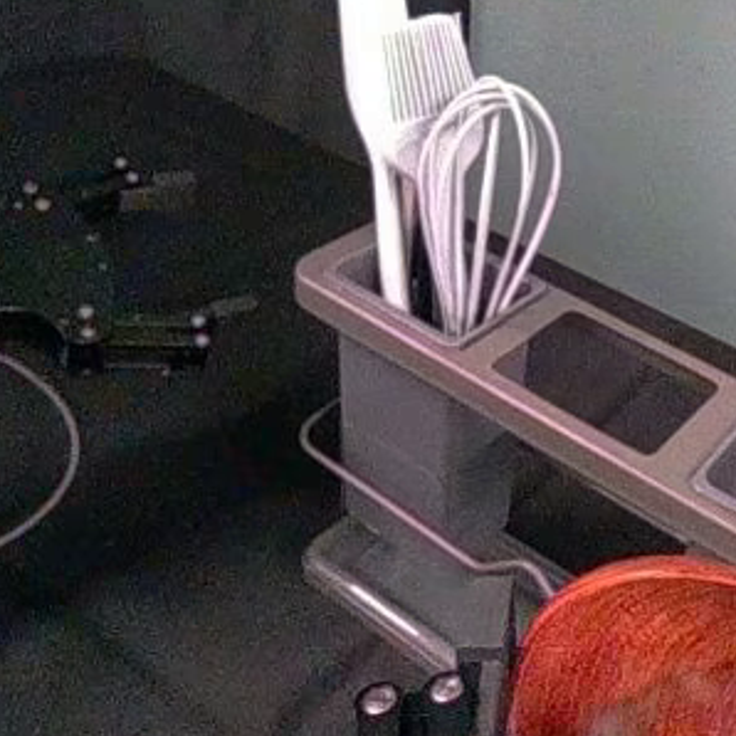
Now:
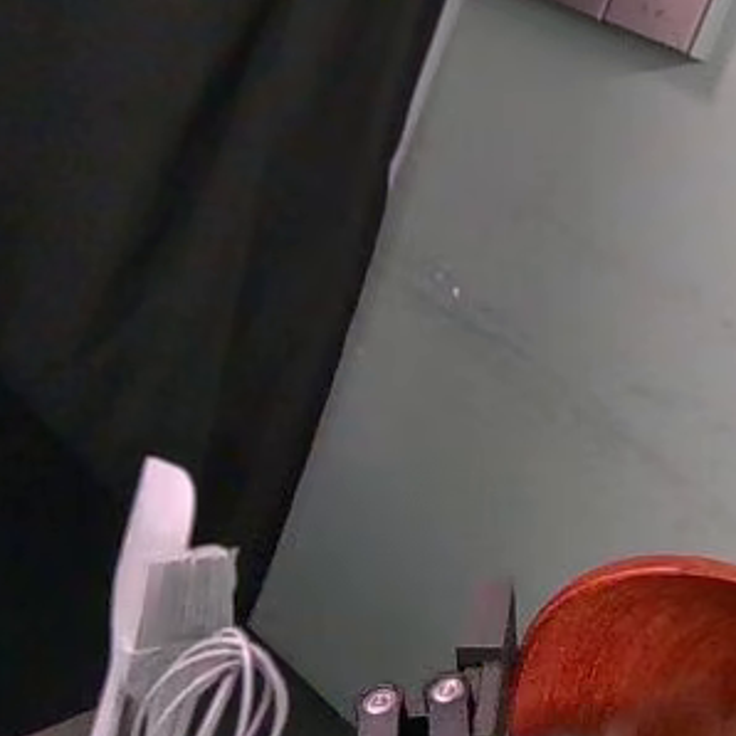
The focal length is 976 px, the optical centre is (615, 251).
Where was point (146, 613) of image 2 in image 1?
[393, 85]
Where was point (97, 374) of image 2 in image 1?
[245, 48]
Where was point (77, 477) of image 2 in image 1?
[265, 131]
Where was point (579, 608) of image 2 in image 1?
moved
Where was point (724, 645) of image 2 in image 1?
moved
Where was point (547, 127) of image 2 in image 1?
out of view
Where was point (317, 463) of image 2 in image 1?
hidden
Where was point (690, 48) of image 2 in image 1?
out of view
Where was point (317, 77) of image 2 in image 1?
out of view
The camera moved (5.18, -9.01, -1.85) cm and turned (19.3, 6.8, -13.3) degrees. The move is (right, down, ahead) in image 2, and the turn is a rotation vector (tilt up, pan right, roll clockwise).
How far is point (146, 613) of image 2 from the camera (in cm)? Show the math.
Same point in image 1: (393, 85)
Lens distortion: small
Corrected for the turn = (393, 85) rotated by (-19.3, -6.8, 13.3) degrees = (277, 352)
Shift in y = 352 - 613 = -261 px
Pixels from centre = 352 - 251 = 101 px
Depth = (focal length * move down - pixels from centre * move ahead) / shift = (976 * (-9.01) - 101 * (-1.85)) / (-261) = (-8793.76 - (-186.85)) / (-261) = -8606.91 / (-261) = 33.0 cm
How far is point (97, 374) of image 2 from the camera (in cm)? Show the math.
Same point in image 1: (245, 48)
Lens distortion: small
Corrected for the turn = (245, 48) rotated by (-19.3, -6.8, 13.3) degrees = (139, 280)
Shift in y = 280 - 374 = -94 px
Pixels from centre = 280 - 251 = 29 px
Depth = (focal length * move down - pixels from centre * move ahead) / shift = (976 * (-9.01) - 29 * (-1.85)) / (-94) = (-8793.76 - (-53.65)) / (-94) = -8740.11 / (-94) = 93.0 cm
